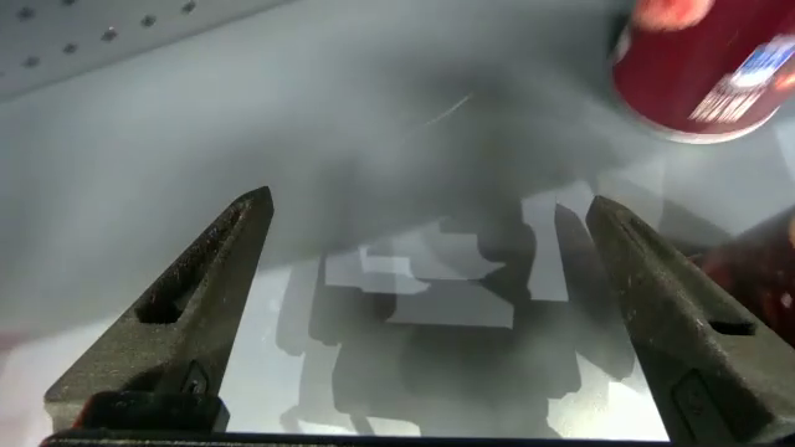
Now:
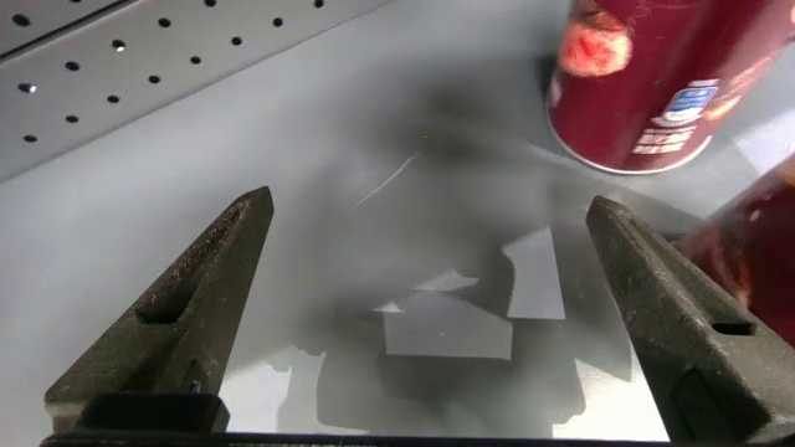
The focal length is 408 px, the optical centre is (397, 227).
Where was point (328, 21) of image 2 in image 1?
out of view
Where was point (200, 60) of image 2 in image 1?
out of view
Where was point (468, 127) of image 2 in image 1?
[528, 77]
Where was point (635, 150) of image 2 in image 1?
[692, 117]
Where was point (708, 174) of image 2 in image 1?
[765, 154]
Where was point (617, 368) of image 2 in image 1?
hidden
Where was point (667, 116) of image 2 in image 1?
[734, 80]
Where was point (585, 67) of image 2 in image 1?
[660, 21]
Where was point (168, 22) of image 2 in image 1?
out of view
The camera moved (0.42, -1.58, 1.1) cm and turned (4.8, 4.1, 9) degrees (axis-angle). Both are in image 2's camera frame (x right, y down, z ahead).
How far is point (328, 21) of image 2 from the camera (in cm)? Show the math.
In image 1: out of view, so can't triangulate
Depth ≈ 23.3 cm
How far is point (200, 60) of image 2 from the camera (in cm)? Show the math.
In image 1: out of view, so can't triangulate
Depth ≈ 22.0 cm
